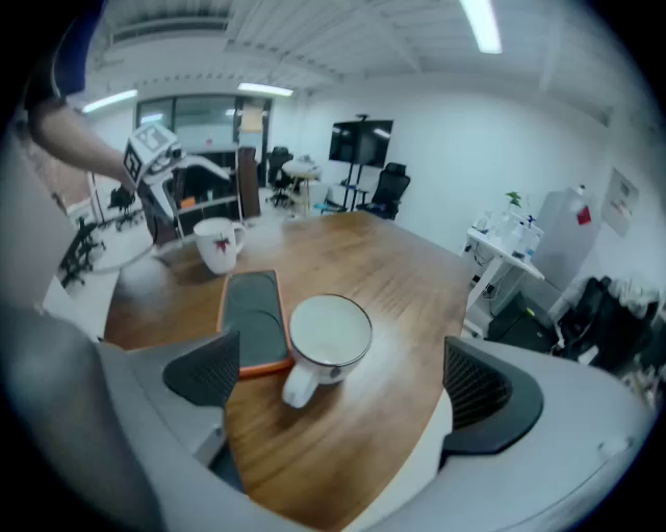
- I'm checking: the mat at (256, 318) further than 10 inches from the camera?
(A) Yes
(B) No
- (B)
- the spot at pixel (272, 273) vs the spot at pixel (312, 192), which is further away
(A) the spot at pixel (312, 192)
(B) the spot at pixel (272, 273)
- (A)
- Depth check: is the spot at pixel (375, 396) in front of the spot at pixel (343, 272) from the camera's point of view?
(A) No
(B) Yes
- (B)
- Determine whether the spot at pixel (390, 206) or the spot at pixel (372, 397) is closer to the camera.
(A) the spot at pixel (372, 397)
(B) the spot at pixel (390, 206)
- (A)
